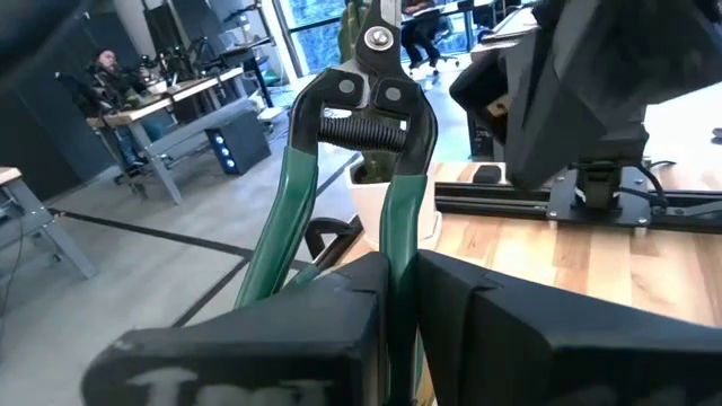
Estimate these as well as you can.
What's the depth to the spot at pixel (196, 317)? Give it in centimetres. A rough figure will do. 190 cm
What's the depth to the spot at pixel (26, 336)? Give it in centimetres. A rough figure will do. 212 cm
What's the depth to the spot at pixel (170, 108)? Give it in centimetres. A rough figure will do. 328 cm
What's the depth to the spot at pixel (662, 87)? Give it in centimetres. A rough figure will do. 13 cm
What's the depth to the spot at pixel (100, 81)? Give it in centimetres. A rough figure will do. 312 cm
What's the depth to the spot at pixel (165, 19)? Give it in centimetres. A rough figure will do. 344 cm
